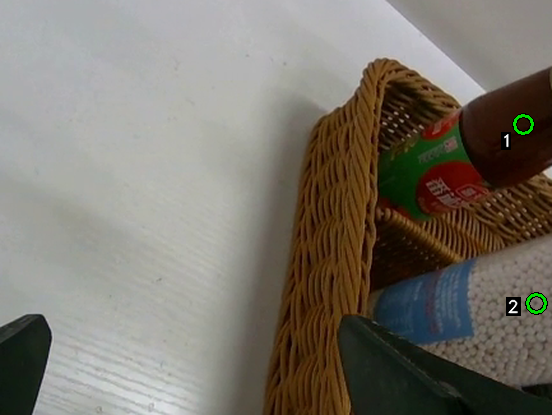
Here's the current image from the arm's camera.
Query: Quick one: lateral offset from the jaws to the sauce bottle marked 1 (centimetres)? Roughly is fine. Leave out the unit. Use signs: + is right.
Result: 16
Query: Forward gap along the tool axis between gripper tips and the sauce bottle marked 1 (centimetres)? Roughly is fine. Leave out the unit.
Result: 13
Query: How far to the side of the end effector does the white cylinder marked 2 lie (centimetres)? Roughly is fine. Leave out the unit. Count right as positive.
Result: 13
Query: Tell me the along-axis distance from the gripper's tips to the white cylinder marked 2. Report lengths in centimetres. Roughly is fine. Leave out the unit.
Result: 3
